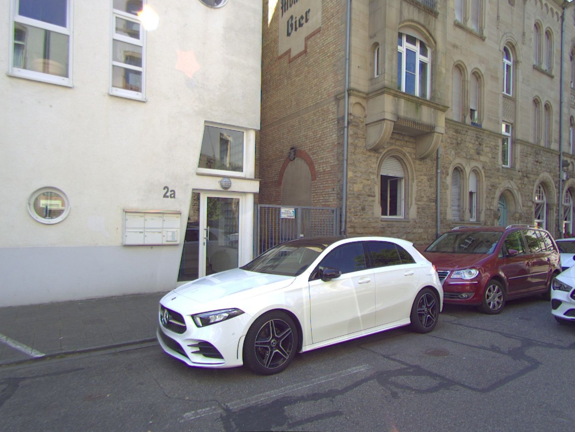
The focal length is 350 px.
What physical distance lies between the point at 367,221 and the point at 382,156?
2.21m

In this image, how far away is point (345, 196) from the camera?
1078 cm

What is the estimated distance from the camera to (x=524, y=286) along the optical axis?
7.39 m

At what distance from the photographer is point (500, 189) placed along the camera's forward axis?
1653 cm

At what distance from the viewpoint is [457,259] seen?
257 inches

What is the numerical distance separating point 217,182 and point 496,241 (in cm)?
600

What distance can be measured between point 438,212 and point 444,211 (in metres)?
0.35

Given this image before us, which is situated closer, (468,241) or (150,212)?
(150,212)

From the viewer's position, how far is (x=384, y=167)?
12.1 meters

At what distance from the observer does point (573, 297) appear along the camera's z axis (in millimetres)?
5090

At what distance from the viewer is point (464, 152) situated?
47.0 feet

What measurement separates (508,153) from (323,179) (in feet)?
34.8

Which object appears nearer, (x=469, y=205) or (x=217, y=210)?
(x=217, y=210)

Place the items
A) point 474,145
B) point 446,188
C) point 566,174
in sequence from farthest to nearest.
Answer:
point 566,174 → point 474,145 → point 446,188

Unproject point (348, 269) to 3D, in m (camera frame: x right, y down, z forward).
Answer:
(0.77, 0.65, 4.54)

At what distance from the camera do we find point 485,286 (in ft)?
20.9

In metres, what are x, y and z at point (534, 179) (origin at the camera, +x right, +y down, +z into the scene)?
(12.37, -1.77, 17.95)

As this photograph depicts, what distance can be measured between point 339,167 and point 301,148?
2.17 metres

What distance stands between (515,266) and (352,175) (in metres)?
5.09

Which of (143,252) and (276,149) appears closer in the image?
(143,252)

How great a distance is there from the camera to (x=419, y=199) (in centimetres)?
1272

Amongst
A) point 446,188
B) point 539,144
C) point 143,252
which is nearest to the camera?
point 143,252

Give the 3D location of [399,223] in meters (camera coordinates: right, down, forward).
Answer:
(3.81, 0.25, 12.12)
